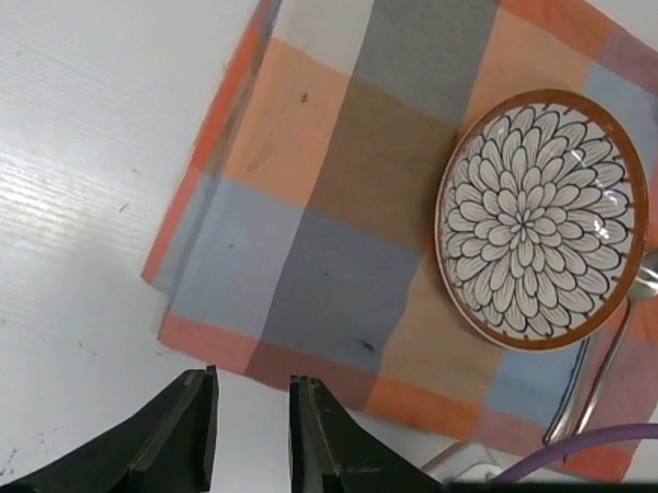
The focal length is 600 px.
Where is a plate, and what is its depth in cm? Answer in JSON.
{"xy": [542, 202], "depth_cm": 49.5}
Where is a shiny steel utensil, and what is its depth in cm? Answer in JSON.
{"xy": [657, 269], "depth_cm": 52.5}
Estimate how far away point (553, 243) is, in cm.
50.3
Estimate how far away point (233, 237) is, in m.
0.423
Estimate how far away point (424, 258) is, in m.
0.465
